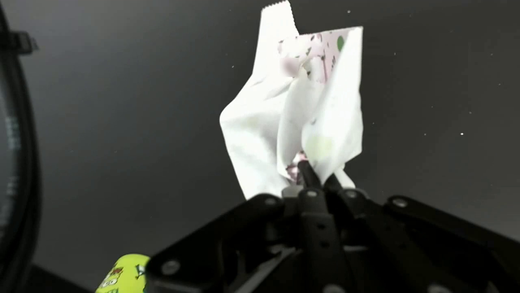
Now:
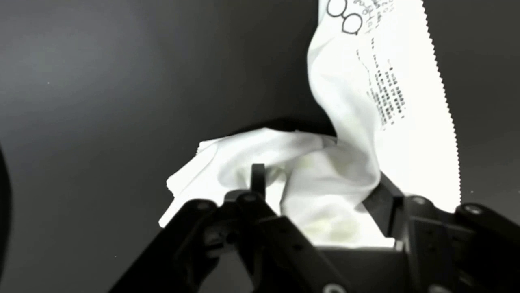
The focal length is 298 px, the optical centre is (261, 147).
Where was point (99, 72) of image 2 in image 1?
[68, 13]
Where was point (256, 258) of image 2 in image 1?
on the gripper
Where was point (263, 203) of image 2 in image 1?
on the gripper
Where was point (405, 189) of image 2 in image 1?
[249, 106]
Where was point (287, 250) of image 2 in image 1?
on the gripper
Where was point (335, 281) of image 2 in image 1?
on the gripper
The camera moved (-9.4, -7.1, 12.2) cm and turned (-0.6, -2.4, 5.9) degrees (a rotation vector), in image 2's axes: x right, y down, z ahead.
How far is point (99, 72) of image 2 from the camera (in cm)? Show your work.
Match in image 1: (68, 13)
Lens distortion: small
With the camera's turn undone = (68, 13) rotated by (0.6, 2.4, -5.9) degrees = (72, 32)
Shift in y = 32 − 72 = -40 px
Pixels from centre = 32 − 147 = -115 px
Depth = (focal length × move down − pixels from centre × move ahead) / shift = (298 × (-7.1) − (-115) × 12.2) / (-40) = (-2115.8 − (-1403)) / (-40) = -712.8 / (-40) = 17.8 cm
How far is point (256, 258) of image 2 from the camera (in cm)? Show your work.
Match in image 1: it moves with the camera, so can't triangulate
Depth by eye ≈ 10.3 cm
